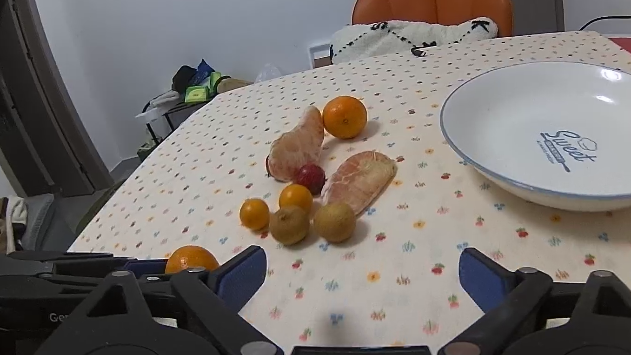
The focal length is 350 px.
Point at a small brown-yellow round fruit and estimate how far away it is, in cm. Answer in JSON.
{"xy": [334, 222], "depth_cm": 21.8}
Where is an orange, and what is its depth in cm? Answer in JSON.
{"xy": [345, 115], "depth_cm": 32.3}
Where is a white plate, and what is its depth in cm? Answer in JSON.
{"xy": [569, 136], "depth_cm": 25.0}
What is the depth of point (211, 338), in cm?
6.0
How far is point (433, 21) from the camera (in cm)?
94.6
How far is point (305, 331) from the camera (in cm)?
17.3
